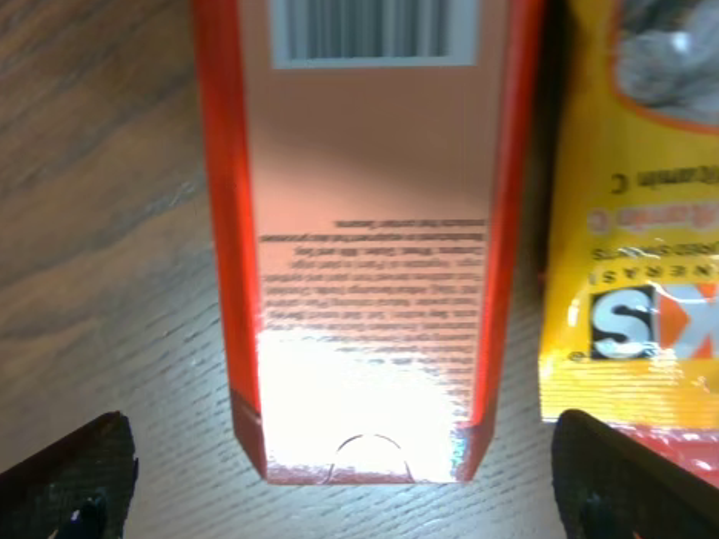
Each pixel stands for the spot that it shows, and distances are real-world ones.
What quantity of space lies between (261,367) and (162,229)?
57 mm

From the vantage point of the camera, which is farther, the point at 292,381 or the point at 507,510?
the point at 507,510

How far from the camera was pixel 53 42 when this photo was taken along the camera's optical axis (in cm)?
13.1

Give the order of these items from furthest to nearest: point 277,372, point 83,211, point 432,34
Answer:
point 83,211
point 277,372
point 432,34

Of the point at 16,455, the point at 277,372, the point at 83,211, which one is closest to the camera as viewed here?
the point at 277,372

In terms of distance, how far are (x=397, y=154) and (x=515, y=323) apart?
84mm

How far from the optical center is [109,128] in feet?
0.46

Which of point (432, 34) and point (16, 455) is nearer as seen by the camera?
point (432, 34)

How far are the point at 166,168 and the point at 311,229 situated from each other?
0.06 metres

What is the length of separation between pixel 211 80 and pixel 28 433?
0.496 ft

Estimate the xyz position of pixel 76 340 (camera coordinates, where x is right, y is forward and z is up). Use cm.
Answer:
(-9.5, 16.2, -2.4)

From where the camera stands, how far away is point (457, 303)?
0.12m

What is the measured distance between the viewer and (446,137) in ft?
0.35

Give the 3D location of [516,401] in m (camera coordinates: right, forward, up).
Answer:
(0.055, 0.177, -0.046)

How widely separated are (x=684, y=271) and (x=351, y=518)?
0.478 feet

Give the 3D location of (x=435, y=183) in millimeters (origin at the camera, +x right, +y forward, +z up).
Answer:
(16, 110, 19)

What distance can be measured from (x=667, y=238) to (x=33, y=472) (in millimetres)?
132

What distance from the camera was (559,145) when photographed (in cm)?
12.5

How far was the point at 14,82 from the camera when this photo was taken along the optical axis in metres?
0.13

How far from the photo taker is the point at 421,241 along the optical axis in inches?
4.52

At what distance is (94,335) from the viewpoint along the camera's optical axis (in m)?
0.16

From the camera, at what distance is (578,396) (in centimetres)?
14.1

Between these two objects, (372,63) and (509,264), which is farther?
(509,264)
